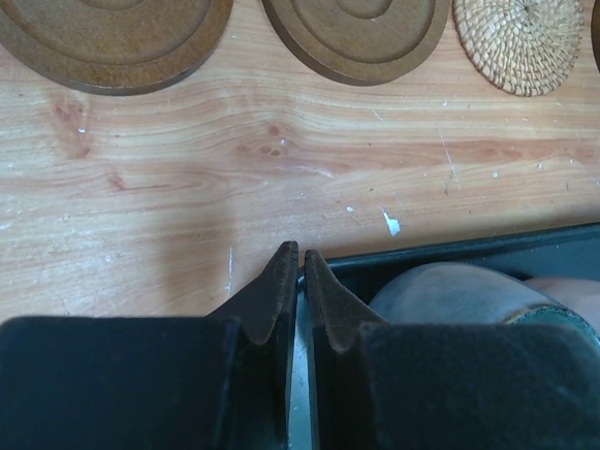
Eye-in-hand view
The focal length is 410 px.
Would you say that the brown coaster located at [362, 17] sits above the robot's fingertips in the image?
Yes.
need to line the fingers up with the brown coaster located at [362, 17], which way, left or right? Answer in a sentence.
Relative to my fingers, the brown coaster located at [362, 17] is on my right.
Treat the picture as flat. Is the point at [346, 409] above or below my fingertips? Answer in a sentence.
The point at [346, 409] appears below the fingertips in the picture.
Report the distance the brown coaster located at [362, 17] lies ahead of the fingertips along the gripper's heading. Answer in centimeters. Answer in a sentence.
The along-axis distance from the fingertips to the brown coaster located at [362, 17] works out to 13.5 cm.
